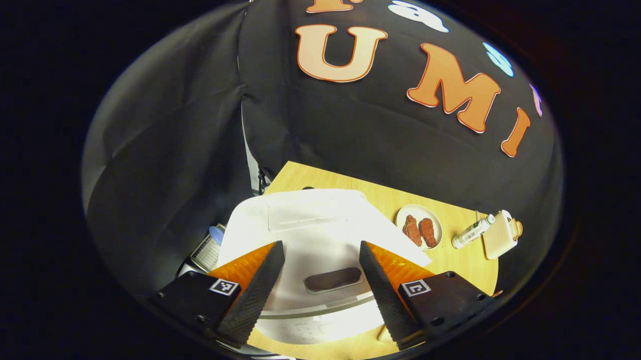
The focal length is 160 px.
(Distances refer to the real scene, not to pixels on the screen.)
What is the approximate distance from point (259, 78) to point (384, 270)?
800 millimetres

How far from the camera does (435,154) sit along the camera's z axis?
52.6 centimetres

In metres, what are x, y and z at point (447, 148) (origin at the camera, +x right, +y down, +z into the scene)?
(0.506, -0.144, 0.486)

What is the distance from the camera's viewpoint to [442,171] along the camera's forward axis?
56.5 cm

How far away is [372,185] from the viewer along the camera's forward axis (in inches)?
25.25

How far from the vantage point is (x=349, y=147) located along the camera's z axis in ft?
2.205

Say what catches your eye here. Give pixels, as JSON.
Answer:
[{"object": "small white bottle", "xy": [473, 231]}, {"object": "dark oblong button", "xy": [334, 279]}, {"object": "light wooden table", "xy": [452, 260]}, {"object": "white rice cooker", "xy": [311, 235]}]

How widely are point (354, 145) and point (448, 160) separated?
428mm

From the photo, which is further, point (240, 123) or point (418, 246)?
point (240, 123)

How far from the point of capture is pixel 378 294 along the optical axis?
0.261 feet

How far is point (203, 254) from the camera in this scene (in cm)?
75.2

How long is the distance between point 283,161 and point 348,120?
1.571 feet

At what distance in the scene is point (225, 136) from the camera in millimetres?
643

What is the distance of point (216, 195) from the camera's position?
72.4 cm

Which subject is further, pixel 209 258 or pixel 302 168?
pixel 209 258

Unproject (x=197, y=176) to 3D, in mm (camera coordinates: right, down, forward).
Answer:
(-535, -17, 553)

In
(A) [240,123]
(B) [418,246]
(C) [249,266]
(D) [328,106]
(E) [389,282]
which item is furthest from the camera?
(A) [240,123]

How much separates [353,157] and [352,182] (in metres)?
0.137
